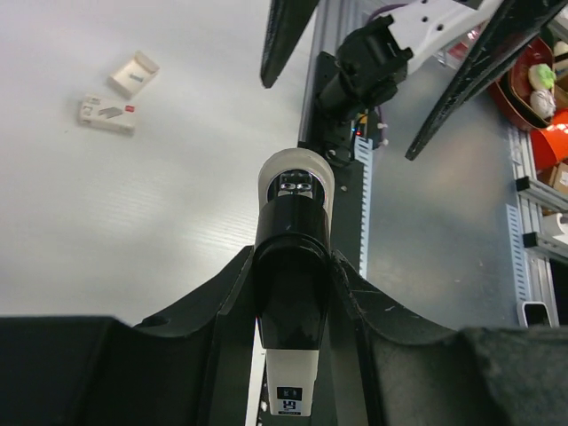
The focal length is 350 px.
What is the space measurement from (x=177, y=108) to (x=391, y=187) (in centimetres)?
33.9

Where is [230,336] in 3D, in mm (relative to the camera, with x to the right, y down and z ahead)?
(-15, 31, 87)

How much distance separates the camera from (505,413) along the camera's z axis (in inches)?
1.17

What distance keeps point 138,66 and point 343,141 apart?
290mm

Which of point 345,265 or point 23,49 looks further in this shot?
point 23,49

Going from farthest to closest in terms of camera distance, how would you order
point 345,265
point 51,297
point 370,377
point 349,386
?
point 51,297 > point 345,265 > point 349,386 > point 370,377

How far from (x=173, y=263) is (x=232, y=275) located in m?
0.279

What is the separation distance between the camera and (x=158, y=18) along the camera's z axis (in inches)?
17.40

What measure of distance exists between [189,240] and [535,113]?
0.855 meters

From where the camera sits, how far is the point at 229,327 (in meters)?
0.086

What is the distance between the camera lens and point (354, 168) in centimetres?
52.1

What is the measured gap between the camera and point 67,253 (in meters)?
0.323

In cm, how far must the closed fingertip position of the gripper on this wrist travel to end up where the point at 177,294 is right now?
24.9

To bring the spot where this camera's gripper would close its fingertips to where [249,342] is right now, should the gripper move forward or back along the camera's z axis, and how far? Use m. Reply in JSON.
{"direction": "back", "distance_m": 0.026}

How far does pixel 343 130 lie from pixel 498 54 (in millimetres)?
392

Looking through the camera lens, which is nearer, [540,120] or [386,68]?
[386,68]

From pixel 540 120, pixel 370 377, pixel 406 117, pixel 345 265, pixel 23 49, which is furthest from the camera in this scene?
pixel 540 120

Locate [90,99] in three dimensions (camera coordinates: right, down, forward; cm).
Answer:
(-20.7, -11.9, 35.8)

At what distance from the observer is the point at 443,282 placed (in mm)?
546

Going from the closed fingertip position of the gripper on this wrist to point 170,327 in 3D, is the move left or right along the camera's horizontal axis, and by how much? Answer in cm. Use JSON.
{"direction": "left", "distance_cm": 2.4}

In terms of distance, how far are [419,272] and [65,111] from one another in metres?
0.504

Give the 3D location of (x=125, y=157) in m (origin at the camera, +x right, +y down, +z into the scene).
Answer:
(-0.177, -0.061, 0.373)

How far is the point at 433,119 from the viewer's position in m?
0.155

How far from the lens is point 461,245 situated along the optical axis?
0.594m

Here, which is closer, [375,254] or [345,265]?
[345,265]

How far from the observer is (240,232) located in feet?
1.352

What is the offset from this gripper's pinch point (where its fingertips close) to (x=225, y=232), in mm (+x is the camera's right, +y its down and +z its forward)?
(-74, 2, 254)
